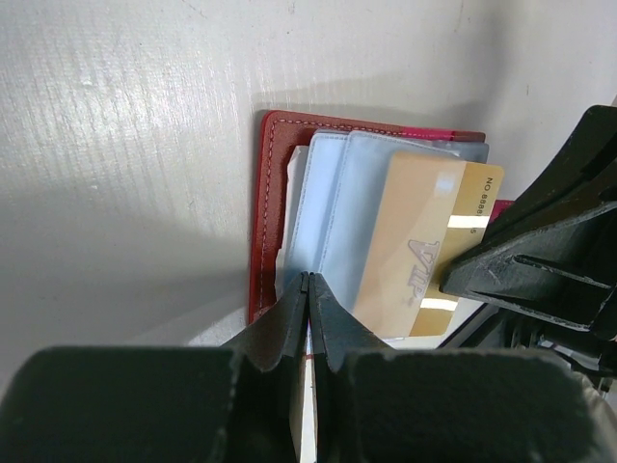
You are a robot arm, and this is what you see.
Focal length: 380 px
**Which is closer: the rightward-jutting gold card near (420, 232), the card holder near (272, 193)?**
the card holder

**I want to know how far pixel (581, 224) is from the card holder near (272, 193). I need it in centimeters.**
14.0 cm

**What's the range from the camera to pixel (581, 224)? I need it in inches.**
6.6 in

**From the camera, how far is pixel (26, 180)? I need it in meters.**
0.084 m

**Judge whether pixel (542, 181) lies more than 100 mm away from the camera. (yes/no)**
yes

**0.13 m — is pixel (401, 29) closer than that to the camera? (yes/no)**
no

